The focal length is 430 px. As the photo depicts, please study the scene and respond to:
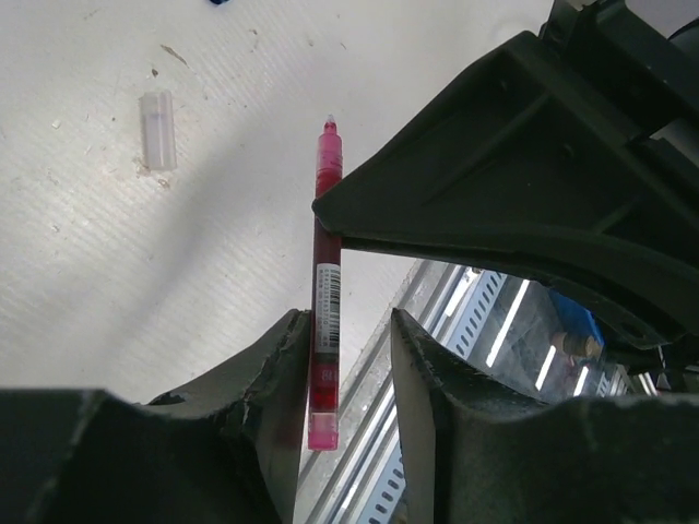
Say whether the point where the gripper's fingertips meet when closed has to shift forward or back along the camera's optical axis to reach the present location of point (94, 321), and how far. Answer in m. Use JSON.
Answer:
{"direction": "forward", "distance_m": 0.069}

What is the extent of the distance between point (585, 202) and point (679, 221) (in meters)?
0.024

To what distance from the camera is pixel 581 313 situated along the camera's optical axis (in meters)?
0.591

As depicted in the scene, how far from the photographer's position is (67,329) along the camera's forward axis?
0.693 ft

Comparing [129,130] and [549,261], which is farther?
[129,130]

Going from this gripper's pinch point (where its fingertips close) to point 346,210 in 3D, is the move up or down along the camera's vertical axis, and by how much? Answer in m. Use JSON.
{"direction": "up", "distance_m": 0.037}

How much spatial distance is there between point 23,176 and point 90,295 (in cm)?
6.3

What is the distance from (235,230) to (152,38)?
0.114m

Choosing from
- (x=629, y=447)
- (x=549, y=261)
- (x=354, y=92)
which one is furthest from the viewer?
(x=354, y=92)

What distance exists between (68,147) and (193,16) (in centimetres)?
10.5

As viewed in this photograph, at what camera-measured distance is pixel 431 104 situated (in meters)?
0.139

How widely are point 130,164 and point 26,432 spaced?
0.226 meters

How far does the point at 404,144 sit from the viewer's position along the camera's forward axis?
0.144 m

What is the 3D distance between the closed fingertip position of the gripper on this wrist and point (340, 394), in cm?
19.8

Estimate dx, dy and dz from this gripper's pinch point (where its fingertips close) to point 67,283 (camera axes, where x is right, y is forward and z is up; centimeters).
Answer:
(-14.0, 6.1, 1.0)

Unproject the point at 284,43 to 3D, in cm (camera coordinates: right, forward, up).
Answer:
(-4.3, 28.2, 14.8)

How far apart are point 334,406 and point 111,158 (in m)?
0.178

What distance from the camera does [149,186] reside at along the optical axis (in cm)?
23.3

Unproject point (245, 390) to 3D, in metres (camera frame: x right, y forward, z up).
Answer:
(-0.019, 0.077, -0.022)

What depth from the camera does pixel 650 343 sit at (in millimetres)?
140

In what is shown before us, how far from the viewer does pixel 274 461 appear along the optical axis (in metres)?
0.081

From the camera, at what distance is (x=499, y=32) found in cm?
44.3

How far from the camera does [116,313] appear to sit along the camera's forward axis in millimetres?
225

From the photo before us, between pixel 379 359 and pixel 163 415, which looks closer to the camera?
pixel 163 415

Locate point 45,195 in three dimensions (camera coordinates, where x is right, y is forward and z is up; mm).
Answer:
(-146, 203, 34)

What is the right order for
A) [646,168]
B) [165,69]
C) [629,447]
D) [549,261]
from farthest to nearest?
[165,69], [549,261], [646,168], [629,447]

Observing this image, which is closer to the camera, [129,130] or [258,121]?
[129,130]
